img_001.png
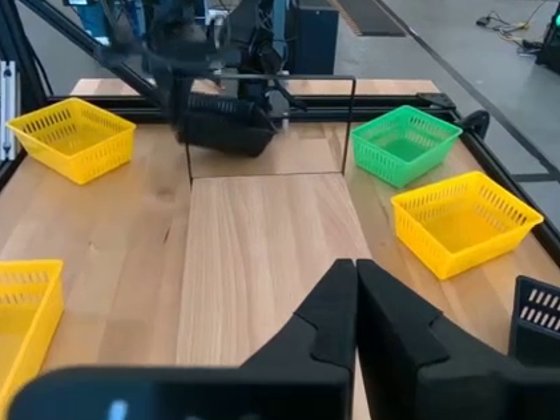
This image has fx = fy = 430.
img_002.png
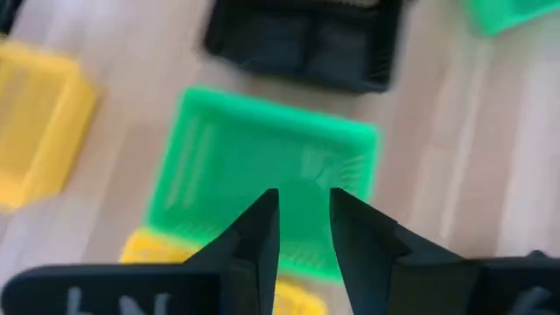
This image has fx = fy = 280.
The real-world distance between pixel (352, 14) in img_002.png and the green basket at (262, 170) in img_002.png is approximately 18.8 centimetres.
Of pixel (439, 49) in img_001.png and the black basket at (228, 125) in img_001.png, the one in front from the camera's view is the black basket at (228, 125) in img_001.png.
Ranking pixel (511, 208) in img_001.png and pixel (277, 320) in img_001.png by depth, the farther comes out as pixel (511, 208) in img_001.png.
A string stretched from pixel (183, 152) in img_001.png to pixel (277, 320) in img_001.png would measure 38.9 centimetres.
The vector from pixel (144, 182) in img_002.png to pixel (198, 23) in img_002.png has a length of 20.4 centimetres.
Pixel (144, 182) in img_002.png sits 32.4 centimetres from the camera.
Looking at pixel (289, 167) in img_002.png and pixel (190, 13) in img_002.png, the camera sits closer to pixel (289, 167) in img_002.png.
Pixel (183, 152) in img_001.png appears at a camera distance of 70.2 centimetres.
